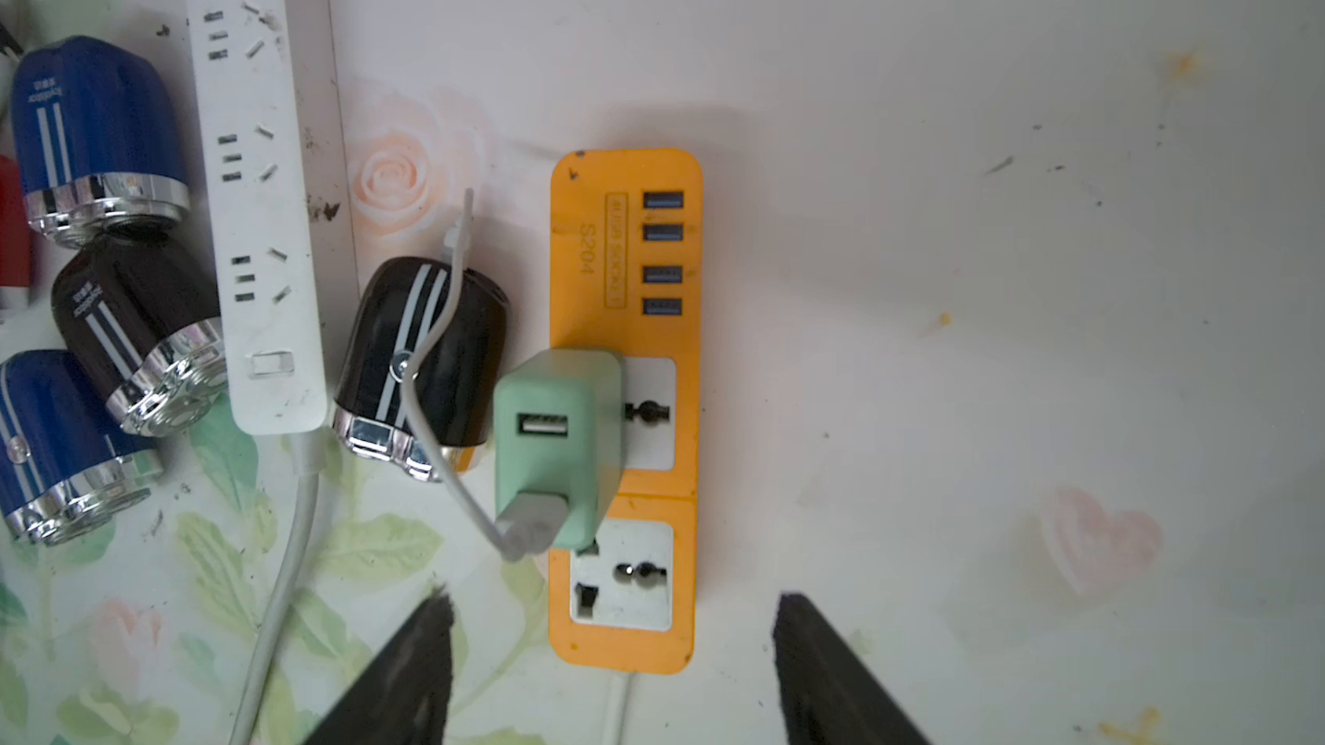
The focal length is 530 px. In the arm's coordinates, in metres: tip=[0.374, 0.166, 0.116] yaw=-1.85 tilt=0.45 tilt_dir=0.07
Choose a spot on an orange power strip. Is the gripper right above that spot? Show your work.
Orange power strip: pixel (625, 231)
Going straight down, the gripper lands at: (655, 473)
Error right in the image ≈ -0.011 m
Error up in the image ≈ 0.073 m
Image right, in the arm's axes = (cos(yaw), sin(yaw)) = (cos(-1.85), sin(-1.85)) = (-0.276, -0.961)
Image up, in the arm's axes = (-sin(yaw), cos(yaw)) = (0.961, -0.276)
Move = error right × image right + error up × image up = -0.011 × (-0.276, -0.961) + 0.073 × (0.961, -0.276) = (0.073, -0.010) m
Target = tip + move = (0.374, 0.166) + (0.073, -0.010) = (0.447, 0.156) m
Distance to move = √(0.073² + (-0.010)²) = 0.074 m
Lined up (within 0.02 m)? 0.074 ≥ 0.02, so no
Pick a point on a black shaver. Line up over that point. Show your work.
Black shaver: pixel (463, 367)
Going straight down, the gripper lands at: (655, 473)
Error right in the image ≈ -0.067 m
Error up in the image ≈ 0.030 m
Image right, in the arm's axes = (cos(yaw), sin(yaw)) = (cos(-1.85), sin(-1.85)) = (-0.276, -0.961)
Image up, in the arm's axes = (-sin(yaw), cos(yaw)) = (0.961, -0.276)
Move = error right × image right + error up × image up = -0.067 × (-0.276, -0.961) + 0.030 × (0.961, -0.276) = (0.047, 0.056) m
Target = tip + move = (0.374, 0.166) + (0.047, 0.056) = (0.421, 0.222) m
Distance to move = √(0.047² + 0.056²) = 0.073 m
Already lined up (within 0.02 m)? 0.073 ≥ 0.02, so no
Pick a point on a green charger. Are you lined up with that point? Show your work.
Green charger: pixel (559, 445)
Going straight down, the gripper lands at: (655, 473)
Error right in the image ≈ -0.018 m
Error up in the image ≈ 0.020 m
Image right, in the arm's axes = (cos(yaw), sin(yaw)) = (cos(-1.85), sin(-1.85)) = (-0.276, -0.961)
Image up, in the arm's axes = (-sin(yaw), cos(yaw)) = (0.961, -0.276)
Move = error right × image right + error up × image up = -0.018 × (-0.276, -0.961) + 0.020 × (0.961, -0.276) = (0.024, 0.012) m
Target = tip + move = (0.374, 0.166) + (0.024, 0.012) = (0.398, 0.178) m
Distance to move = √(0.024² + 0.012²) = 0.027 m
Lined up (within 0.02 m)? 0.027 ≥ 0.02, so no
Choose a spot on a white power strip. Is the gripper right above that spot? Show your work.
White power strip: pixel (256, 152)
Going straight down, the gripper lands at: (655, 473)
Error right in the image ≈ -0.149 m
Error up in the image ≈ 0.101 m
Image right, in the arm's axes = (cos(yaw), sin(yaw)) = (cos(-1.85), sin(-1.85)) = (-0.276, -0.961)
Image up, in the arm's axes = (-sin(yaw), cos(yaw)) = (0.961, -0.276)
Move = error right × image right + error up × image up = -0.149 × (-0.276, -0.961) + 0.101 × (0.961, -0.276) = (0.138, 0.115) m
Target = tip + move = (0.374, 0.166) + (0.138, 0.115) = (0.512, 0.281) m
Distance to move = √(0.138² + 0.115²) = 0.180 m
Lined up (within 0.02 m)? 0.180 ≥ 0.02, so no
